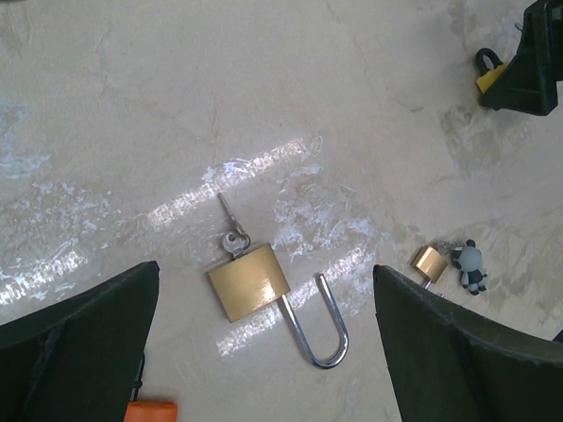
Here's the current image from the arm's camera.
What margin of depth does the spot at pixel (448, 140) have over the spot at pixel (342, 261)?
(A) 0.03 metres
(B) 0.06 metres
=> B
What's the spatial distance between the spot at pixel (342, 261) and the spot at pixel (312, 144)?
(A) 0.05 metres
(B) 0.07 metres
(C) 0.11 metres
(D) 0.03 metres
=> C
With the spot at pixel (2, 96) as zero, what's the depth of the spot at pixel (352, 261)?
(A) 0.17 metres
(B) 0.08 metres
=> B
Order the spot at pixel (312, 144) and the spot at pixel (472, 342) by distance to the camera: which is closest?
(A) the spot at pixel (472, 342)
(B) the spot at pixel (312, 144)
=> A
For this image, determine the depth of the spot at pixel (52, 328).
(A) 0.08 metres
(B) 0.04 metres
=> A
